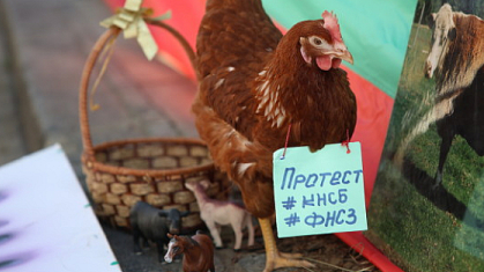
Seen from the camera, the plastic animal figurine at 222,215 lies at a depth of 119.9 cm.
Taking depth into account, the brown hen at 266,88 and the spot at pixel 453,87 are 20.0 cm apart.
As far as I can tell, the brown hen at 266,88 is 108.9 cm from the camera.
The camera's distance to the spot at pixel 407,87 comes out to 112.2 cm.
